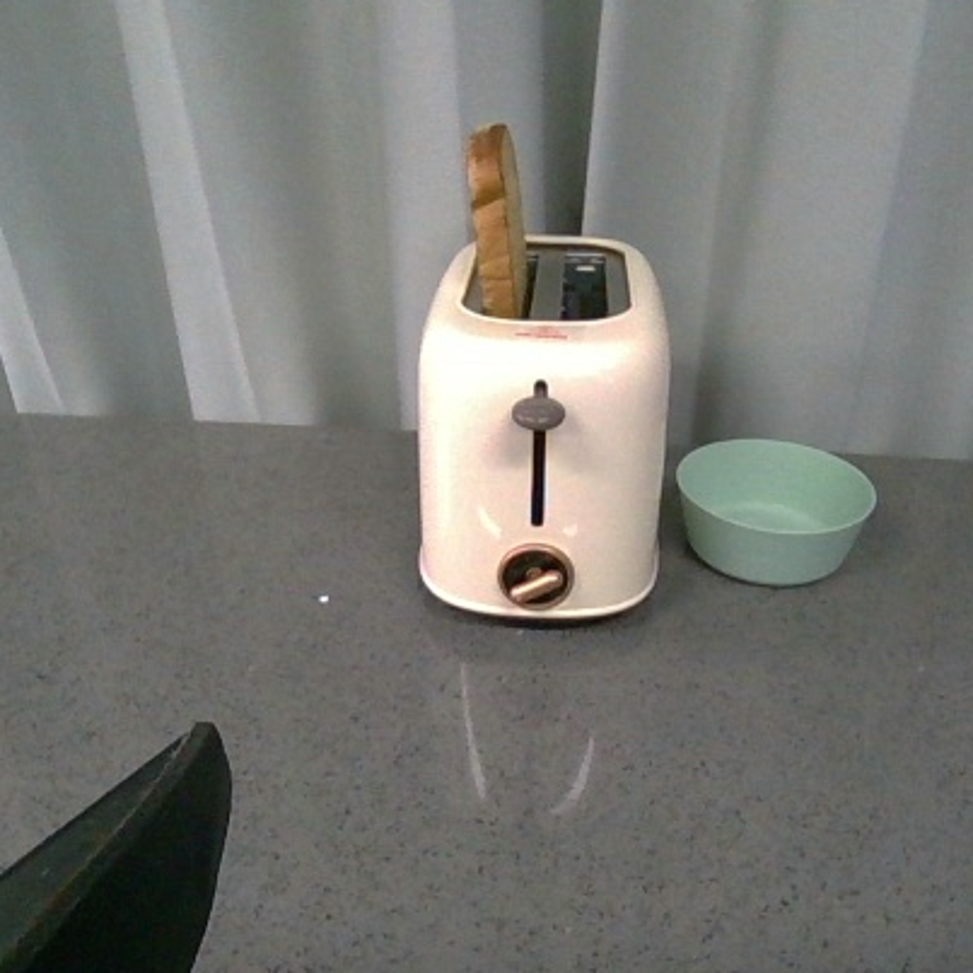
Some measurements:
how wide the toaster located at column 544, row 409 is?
About 12.4 centimeters across.
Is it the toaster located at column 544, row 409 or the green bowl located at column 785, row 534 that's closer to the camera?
The toaster is the nearer one.
